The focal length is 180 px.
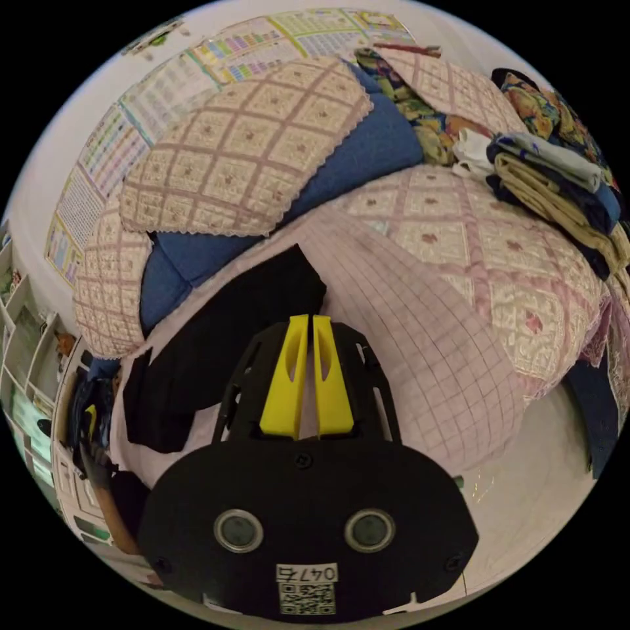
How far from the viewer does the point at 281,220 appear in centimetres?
57.6

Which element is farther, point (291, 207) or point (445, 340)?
point (291, 207)

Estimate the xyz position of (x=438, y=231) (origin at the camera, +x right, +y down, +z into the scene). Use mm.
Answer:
(262, -188, 324)

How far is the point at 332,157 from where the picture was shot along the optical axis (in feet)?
1.521

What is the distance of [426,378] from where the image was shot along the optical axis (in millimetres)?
187

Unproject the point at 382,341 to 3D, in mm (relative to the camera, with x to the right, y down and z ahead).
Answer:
(85, 31, 236)

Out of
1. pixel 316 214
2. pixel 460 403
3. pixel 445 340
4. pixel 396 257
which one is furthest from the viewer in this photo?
pixel 316 214

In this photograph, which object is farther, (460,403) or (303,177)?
(303,177)

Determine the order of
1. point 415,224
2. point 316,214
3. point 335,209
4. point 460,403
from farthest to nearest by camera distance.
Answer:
1. point 316,214
2. point 335,209
3. point 415,224
4. point 460,403

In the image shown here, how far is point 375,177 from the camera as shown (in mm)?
549

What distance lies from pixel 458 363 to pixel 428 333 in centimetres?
5.4

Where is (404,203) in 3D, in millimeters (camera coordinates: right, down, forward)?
(243, -321, 427)

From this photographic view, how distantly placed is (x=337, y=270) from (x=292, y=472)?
0.347m

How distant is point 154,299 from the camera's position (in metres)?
0.651

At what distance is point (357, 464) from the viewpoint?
0.044 metres

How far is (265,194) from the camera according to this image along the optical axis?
19.70 inches

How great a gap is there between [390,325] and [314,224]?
413 millimetres

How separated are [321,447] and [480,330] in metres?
0.229

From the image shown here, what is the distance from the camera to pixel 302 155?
448 mm

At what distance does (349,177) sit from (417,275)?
0.503m

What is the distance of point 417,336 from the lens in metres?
0.215

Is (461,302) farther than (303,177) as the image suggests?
No

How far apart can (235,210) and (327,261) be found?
392 mm
